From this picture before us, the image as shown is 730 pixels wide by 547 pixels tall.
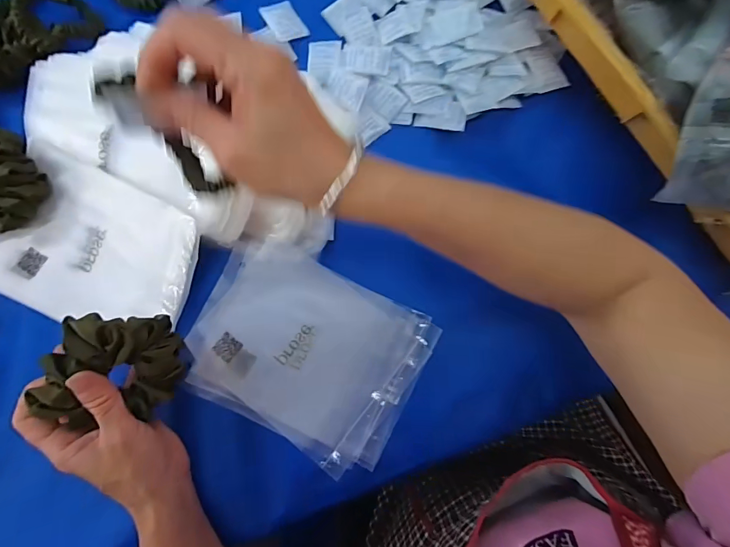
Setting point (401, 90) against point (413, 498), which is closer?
point (401, 90)

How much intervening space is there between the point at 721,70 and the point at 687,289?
172 millimetres

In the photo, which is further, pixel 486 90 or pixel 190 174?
pixel 486 90

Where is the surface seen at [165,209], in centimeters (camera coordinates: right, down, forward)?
(-16.8, -5.4, 32.7)

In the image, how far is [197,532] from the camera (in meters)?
0.295

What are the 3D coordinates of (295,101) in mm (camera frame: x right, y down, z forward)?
(-33, -83, 187)

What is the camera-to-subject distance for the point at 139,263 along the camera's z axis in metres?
0.345

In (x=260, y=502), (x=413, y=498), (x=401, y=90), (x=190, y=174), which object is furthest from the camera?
(x=413, y=498)

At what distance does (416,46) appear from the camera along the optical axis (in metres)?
0.378

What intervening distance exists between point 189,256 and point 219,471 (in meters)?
0.186

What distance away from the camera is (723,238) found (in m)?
0.356

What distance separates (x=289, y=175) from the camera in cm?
19.7

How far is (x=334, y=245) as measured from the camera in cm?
36.2

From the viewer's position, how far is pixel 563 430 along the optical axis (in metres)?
0.463

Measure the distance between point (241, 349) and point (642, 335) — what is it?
1.007 feet

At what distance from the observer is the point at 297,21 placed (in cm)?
39.3

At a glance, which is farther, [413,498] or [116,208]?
[413,498]

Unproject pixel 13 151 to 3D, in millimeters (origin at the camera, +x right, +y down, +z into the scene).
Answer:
(-298, -103, 329)

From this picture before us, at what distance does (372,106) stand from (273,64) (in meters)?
0.210

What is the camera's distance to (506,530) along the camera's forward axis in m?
0.316

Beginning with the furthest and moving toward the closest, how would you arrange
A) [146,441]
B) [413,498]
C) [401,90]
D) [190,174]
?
[413,498] → [401,90] → [146,441] → [190,174]

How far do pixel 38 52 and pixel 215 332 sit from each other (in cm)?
30.4

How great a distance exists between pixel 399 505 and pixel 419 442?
0.151m
